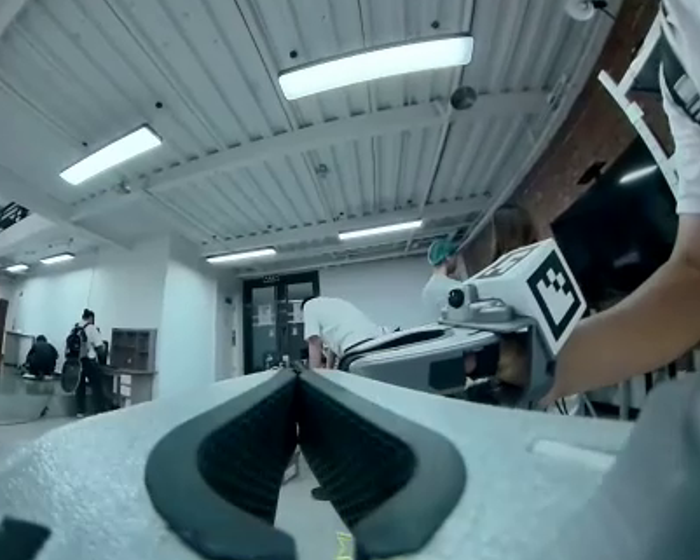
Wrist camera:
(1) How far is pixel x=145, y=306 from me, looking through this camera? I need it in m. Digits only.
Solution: 3.214
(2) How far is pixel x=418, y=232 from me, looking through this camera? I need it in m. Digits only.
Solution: 4.605
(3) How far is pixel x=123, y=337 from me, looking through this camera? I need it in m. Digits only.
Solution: 3.059
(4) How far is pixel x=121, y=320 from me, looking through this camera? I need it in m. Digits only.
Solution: 3.174
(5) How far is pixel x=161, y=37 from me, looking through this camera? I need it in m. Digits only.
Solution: 1.014
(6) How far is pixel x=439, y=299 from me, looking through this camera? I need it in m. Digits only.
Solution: 1.881
